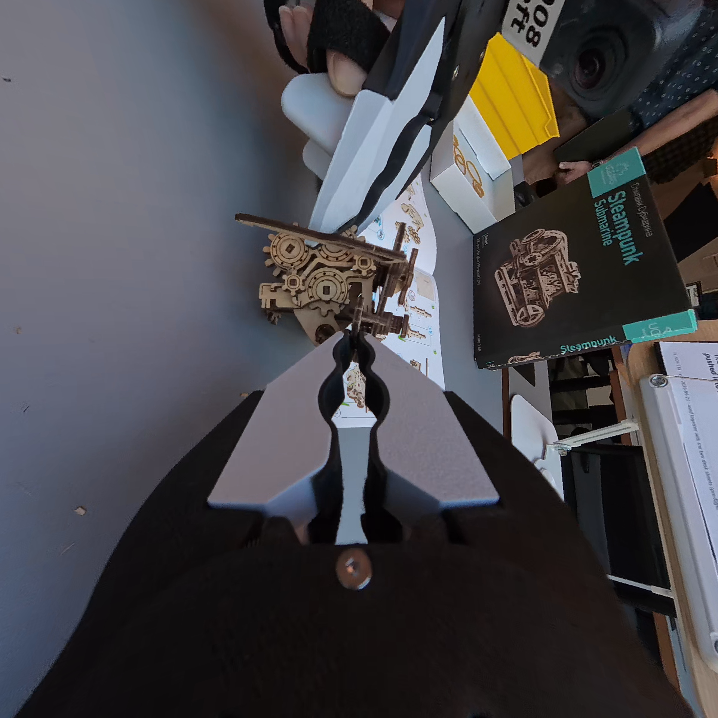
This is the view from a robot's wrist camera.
Q1. Tell me if the surface at (28, 428) is farther away than the surface at (391, 431).
[A] No [B] Yes
A1. B

Q2. Does the surface at (568, 350) sit beyond the 100 millimetres mark from the camera?
[A] Yes [B] No
A2. A

Q3. How much is the distance from the surface at (568, 350) to the surface at (466, 67)?
[A] 422 millimetres [B] 127 millimetres [C] 231 millimetres
A3. C

Q4. what depth is the surface at (578, 416) at
[A] 1541 millimetres [B] 845 millimetres
A4. A

